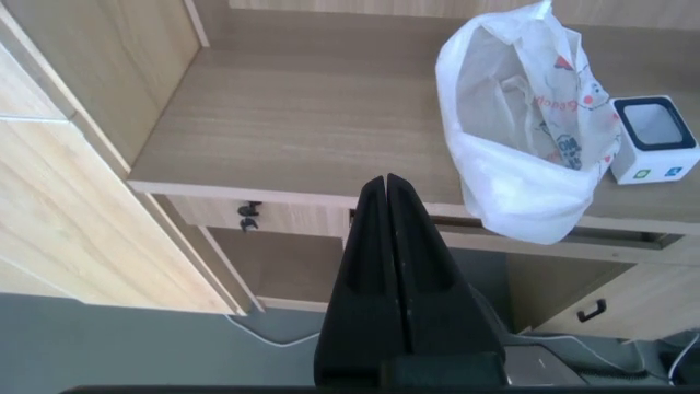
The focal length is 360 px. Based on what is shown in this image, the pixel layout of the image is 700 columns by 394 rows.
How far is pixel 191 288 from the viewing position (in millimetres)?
881

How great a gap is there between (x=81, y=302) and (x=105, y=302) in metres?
0.183

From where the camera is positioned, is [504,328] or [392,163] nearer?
[392,163]

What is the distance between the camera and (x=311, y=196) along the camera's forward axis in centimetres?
49.8

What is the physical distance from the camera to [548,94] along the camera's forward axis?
56.7 cm

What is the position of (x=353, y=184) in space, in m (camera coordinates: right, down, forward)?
(0.005, -0.027, 0.505)

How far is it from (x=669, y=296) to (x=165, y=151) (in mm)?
958

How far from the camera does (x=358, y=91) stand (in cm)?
62.0

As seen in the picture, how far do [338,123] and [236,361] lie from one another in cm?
81.7

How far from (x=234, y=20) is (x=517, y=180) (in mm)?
646

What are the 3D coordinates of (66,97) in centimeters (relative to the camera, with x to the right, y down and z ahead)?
(-33.1, -12.3, 41.8)

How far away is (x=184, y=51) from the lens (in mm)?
638

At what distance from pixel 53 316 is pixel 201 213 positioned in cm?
93.2

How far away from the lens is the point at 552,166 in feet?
1.305

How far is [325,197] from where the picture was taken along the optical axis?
49.8cm

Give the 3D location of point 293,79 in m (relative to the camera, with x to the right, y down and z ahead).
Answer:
(-0.100, -0.219, 0.637)

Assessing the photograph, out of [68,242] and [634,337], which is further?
[634,337]

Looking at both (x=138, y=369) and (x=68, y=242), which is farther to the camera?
(x=138, y=369)

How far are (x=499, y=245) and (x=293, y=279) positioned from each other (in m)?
0.631

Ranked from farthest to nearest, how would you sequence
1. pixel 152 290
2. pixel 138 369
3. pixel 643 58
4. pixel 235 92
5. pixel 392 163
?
pixel 138 369
pixel 152 290
pixel 643 58
pixel 235 92
pixel 392 163

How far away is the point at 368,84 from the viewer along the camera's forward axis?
24.82 inches

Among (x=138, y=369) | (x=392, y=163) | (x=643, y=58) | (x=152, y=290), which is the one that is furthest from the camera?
(x=138, y=369)

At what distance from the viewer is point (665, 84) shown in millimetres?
642
